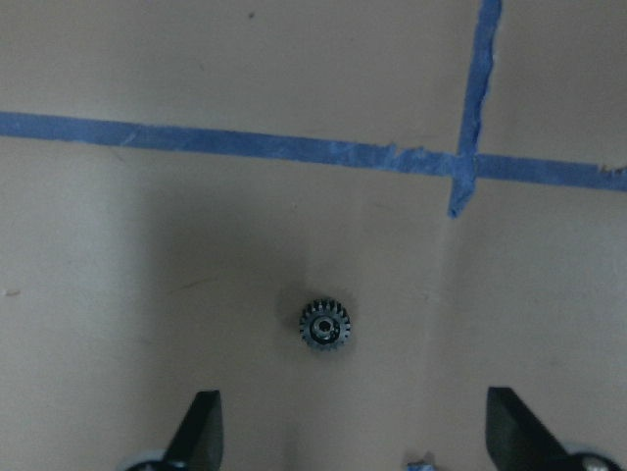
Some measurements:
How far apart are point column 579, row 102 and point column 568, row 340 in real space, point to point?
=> About 10.3 centimeters apart.
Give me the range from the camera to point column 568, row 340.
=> Maybe 20.2 centimeters.
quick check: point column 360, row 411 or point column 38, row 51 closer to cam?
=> point column 38, row 51
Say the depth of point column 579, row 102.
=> It's roughly 18.3 centimeters from the lens.
